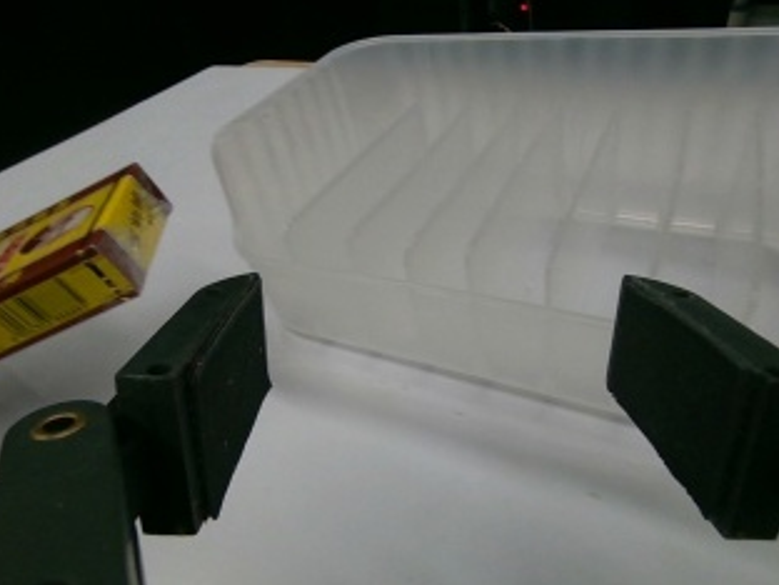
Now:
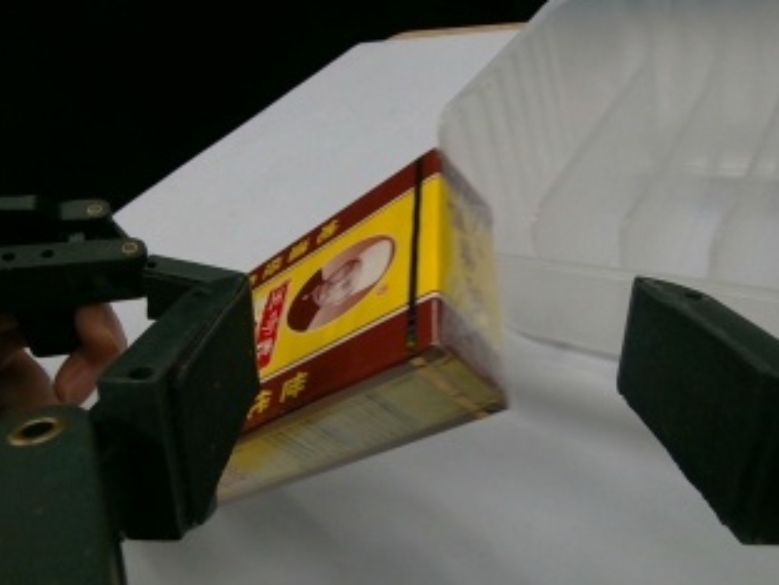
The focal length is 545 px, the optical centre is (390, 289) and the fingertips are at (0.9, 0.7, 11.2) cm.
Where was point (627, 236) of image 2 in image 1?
[358, 244]
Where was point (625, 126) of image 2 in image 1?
[391, 157]
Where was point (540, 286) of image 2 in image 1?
[297, 286]
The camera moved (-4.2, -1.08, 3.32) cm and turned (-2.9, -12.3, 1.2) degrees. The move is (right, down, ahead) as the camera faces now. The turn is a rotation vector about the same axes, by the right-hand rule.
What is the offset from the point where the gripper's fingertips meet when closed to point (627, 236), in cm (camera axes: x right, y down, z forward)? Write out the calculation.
Match in image 1: (358, 244)
Lens distortion: small
With the camera's turn undone = (358, 244) rotated by (2.9, 12.3, -1.2) degrees = (475, 215)
Shift in x = 475 - 627 = -152 px
Pixels from centre = 475 - 390 = 85 px
Depth = (focal length * move right - pixels from centre * move ahead) / shift = (545 * (-4.2) - 85 * 3.32) / (-152) = (-2289 - 282.2) / (-152) = -2571.2 / (-152) = 16.9 cm
Right of the camera = (x - centre x) * depth / focal length = (627 - 390) * 16.9 / 545 = 7.3 cm
Down from the camera = (y - centre y) * depth / focal length = (236 - 289) * 16.9 / 545 = -1.6 cm
Offset = (right, down, depth) - fingertips = (7.3, -1.6, 16.9) - (0.9, 0.7, 11.2) = (6.4, -2.3, 5.7) cm
Would the fingertips close on that exact spot? no
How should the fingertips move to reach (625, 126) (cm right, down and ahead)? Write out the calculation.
Match in image 1: (391, 157)
Lens distortion: small
With the camera's turn undone = (391, 157) rotated by (2.9, 12.3, -1.2) degrees = (508, 123)
Shift in x = 508 - 625 = -117 px
Pixels from centre = 508 - 390 = 118 px
Depth = (focal length * move right - pixels from centre * move ahead) / shift = (545 * (-4.2) - 118 * 3.32) / (-117) = (-2289 - 391.76) / (-117) = -2680.76 / (-117) = 22.9 cm
Right of the camera = (x - centre x) * depth / focal length = (625 - 390) * 22.9 / 545 = 9.9 cm
Down from the camera = (y - centre y) * depth / focal length = (126 - 289) * 22.9 / 545 = -6.8 cm
Offset = (right, down, depth) - fingertips = (9.9, -6.8, 22.9) - (0.9, 0.7, 11.2) = (9.0, -7.5, 11.7) cm
Would the fingertips close on that exact spot? no
